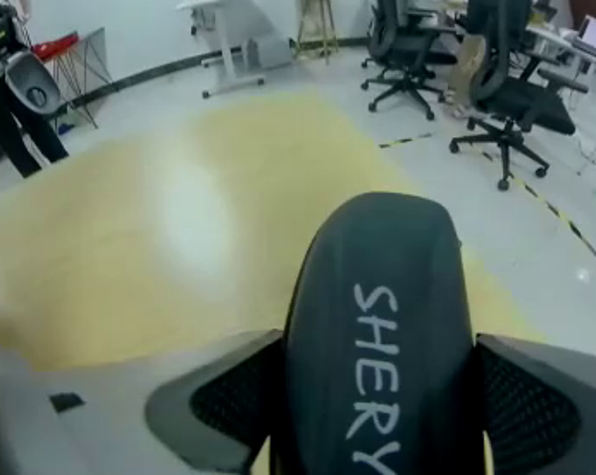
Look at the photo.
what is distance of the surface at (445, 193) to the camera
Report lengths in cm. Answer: 107.6 cm
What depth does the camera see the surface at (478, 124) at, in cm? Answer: 126.6 cm
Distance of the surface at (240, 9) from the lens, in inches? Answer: 86.9 in
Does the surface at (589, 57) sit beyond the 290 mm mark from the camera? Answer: Yes
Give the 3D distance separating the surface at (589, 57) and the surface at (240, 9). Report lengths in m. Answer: 3.043 m
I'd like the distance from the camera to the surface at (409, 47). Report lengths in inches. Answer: 46.2 in
